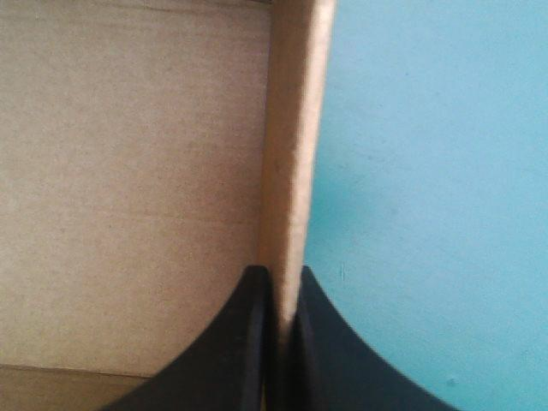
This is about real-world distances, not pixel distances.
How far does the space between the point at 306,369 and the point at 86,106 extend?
0.156 meters

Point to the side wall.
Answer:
[295,129]

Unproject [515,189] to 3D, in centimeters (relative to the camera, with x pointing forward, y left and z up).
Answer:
(19.4, -11.0, -0.2)

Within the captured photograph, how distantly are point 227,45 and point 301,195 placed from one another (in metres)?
0.109

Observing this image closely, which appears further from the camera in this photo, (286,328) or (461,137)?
(461,137)

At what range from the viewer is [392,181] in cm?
19.4

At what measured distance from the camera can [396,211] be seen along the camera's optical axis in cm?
19.6

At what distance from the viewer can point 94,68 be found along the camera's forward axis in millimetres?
182

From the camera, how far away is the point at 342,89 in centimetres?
18.7

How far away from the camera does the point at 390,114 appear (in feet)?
0.620

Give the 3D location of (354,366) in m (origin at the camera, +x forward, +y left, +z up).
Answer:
(0.073, -0.014, -0.031)

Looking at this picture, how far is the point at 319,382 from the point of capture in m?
0.067

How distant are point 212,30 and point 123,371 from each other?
0.164 metres

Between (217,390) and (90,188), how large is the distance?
15.0cm

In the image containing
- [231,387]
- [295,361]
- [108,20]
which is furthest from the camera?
[108,20]

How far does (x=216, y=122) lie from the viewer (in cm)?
18.4

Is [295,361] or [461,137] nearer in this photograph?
[295,361]

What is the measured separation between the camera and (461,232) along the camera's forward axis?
0.647ft
